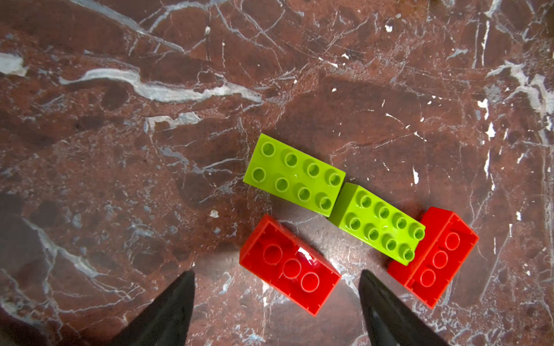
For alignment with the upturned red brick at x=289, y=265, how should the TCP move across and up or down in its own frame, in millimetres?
right 10 millimetres / down 23 millimetres
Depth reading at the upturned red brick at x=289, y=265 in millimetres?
130 millimetres
